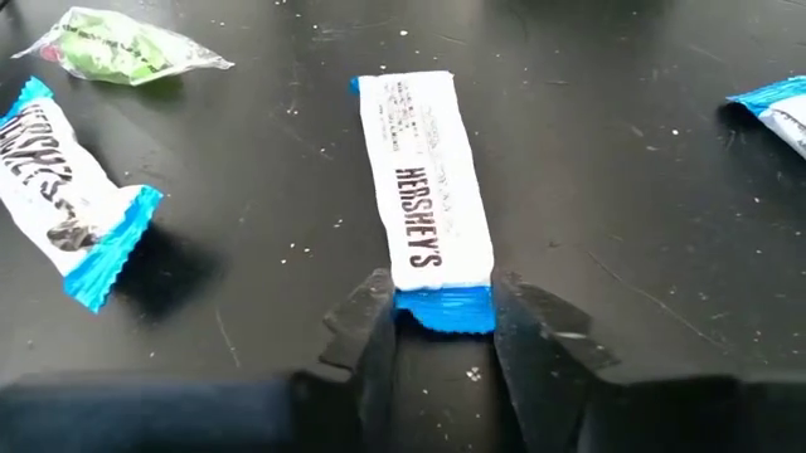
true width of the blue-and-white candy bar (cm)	3.0
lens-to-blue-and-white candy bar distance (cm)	12.0
